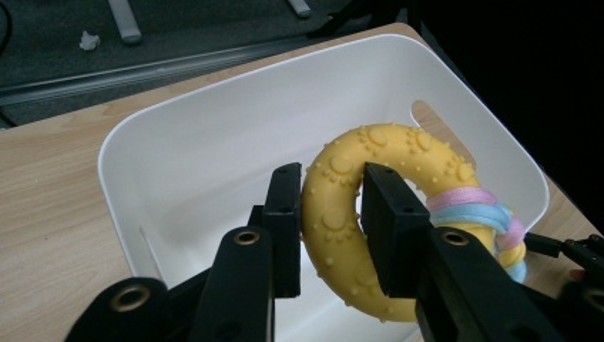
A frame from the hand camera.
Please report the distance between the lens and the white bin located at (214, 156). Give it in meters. 0.261 meters or so.
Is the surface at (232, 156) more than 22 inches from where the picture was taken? Nope.
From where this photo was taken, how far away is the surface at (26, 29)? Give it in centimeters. That's 111.2 centimeters.
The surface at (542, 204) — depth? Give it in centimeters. 21.0 centimeters.
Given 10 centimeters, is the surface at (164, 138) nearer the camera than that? Nope.
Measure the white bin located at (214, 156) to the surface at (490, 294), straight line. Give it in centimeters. The distance is about 23.5 centimeters.
